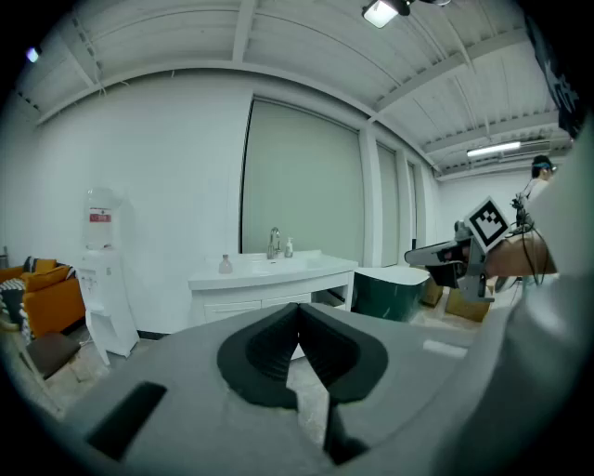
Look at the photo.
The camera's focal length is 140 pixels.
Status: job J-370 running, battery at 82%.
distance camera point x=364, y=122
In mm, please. roughly 1705 mm
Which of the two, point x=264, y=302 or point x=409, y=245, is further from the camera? point x=409, y=245
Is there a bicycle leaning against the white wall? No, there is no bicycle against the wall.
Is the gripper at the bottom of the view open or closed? The gripper's fingers look closed, with their tips touching.
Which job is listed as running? The running job is J-370.
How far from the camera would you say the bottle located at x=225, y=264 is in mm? roughly 745 mm
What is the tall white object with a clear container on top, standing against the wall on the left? It is a water dispenser.
